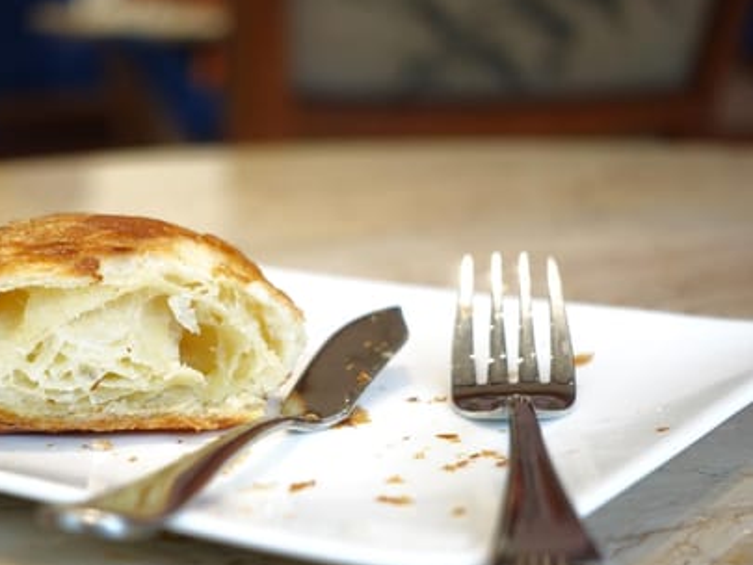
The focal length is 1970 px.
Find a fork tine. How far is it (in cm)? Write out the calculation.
Location: (497, 328)
Endpoints: (497, 251), (499, 383)
Size in pixels = √((499 − 497)² + (383 − 251)²) = 132 px
Physical size ≈ 2.8 cm
Distance from the camera = focal length × physical size / size in pixels = 1970 × 2.8 / 132 = 41.8 cm
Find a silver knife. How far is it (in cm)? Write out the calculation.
Location: (296, 415)
Endpoints: (66, 530), (404, 333)
Size in pixels = √((404 − 66)² + (530 − 333)²) = 391 px
Physical size ≈ 7.7 cm
Distance from the camera = focal length × physical size / size in pixels = 1970 × 7.7 / 391 = 38.8 cm
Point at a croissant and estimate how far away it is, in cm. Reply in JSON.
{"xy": [93, 329], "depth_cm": 39.3}
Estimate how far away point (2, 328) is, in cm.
39.7
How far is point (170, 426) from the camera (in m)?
0.390
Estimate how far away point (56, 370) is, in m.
0.390
